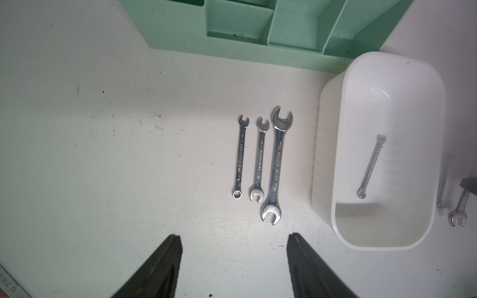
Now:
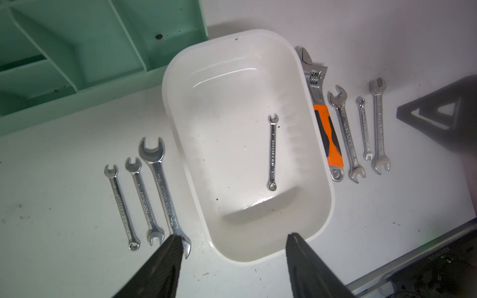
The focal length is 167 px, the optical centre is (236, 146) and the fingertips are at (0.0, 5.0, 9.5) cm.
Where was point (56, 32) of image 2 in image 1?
out of view
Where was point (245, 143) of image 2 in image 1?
[354, 148]
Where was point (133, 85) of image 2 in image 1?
[300, 60]
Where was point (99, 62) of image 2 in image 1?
[283, 30]
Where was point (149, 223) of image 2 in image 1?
[257, 180]
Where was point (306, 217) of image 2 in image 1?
[379, 233]
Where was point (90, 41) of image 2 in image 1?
[283, 9]
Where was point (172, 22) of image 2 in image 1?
[344, 25]
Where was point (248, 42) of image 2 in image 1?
[410, 69]
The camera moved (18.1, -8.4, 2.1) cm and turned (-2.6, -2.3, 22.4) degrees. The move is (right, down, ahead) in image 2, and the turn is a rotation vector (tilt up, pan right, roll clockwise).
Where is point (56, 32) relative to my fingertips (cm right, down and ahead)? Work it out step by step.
In image 1: out of view, so can't triangulate
Depth ≈ 17.2 cm
Right of the camera ≈ -18.7 cm
Down from the camera ≈ -11.1 cm
From the fingertips = (right, down, depth) − fingertips = (-18.7, -11.1, 17.2) − (0.0, 5.0, 9.5) = (-18.7, -16.1, 7.7) cm
If I closed now, would that point be between the fingertips? no
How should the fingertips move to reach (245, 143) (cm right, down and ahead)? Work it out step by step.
In image 1: (354, 148)
Lens distortion: small
With the camera's turn undone = (354, 148) rotated by (2.6, 2.3, -22.4) degrees = (355, 92)
Parallax in x = 355 − 245 = 110 px
Pixels from centre = 355 − 236 = 119 px
Depth = (focal length × move right − pixels from centre × move ahead) / parallax = (167 × 18.1 − 119 × 2.1) / 110 = (3022.7 − 249.9) / 110 = 2772.8 / 110 = 25.2 cm
Right of the camera = (x − centre x) × depth / focal length = (245 − 236) × 25.2 / 167 = 1.4 cm
Down from the camera = (y − centre y) × depth / focal length = (143 − 146) × 25.2 / 167 = -0.5 cm
From the fingertips = (right, down, depth) − fingertips = (1.4, -0.5, 25.2) − (0.0, 5.0, 9.5) = (1.4, -5.5, 15.7) cm
If I closed now, would that point be between the fingertips? no
